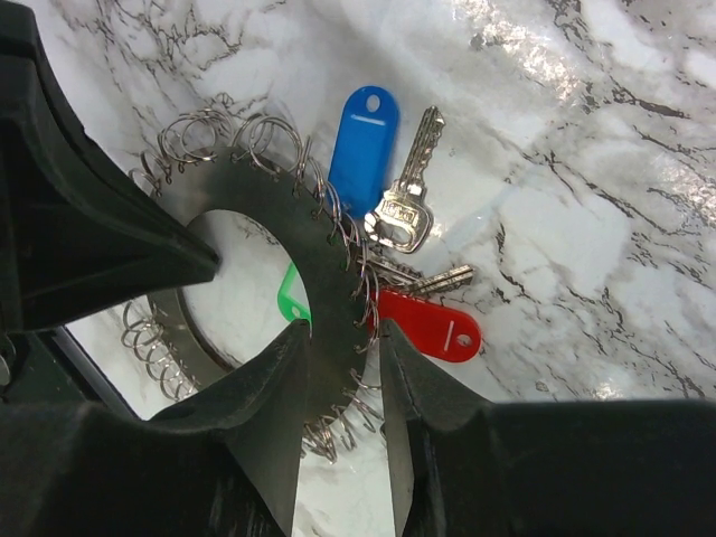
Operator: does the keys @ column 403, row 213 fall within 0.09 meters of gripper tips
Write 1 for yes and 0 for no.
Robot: 1
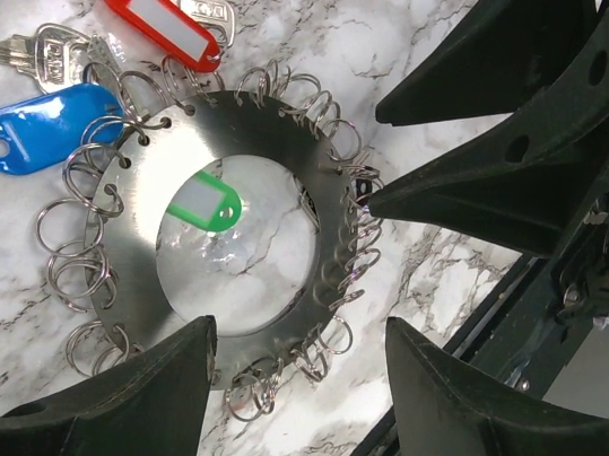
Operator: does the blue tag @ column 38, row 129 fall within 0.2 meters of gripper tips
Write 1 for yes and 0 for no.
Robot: 1
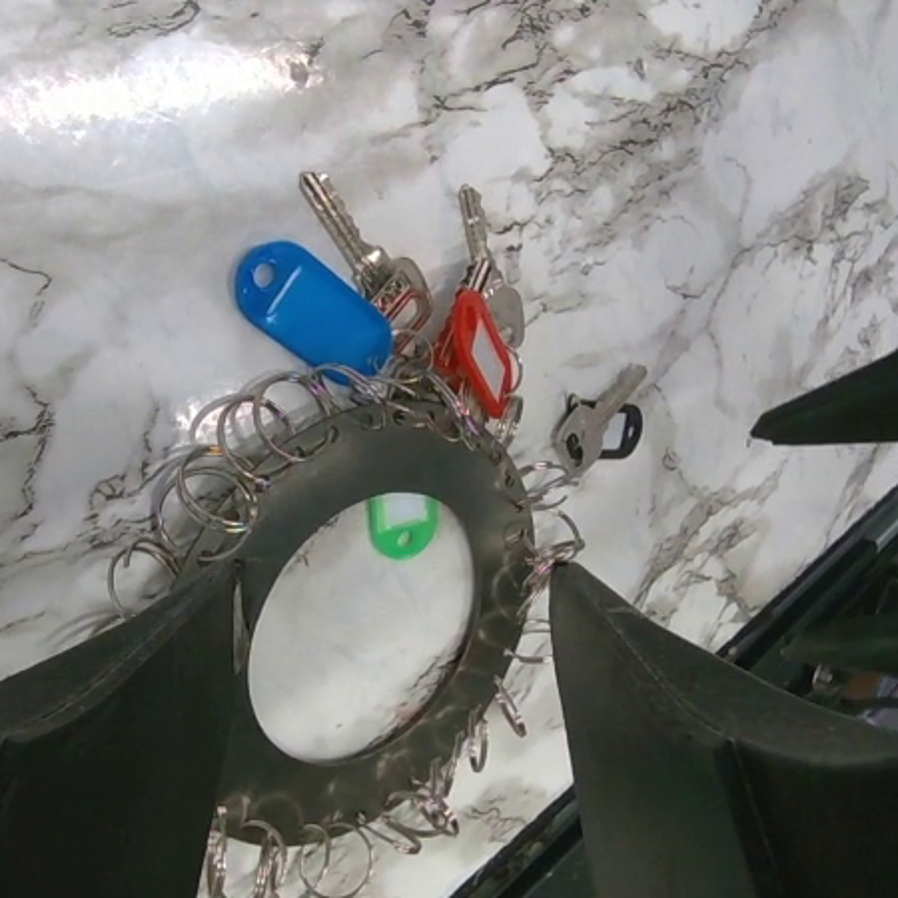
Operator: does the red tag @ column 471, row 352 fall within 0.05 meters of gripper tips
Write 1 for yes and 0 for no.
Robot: 0
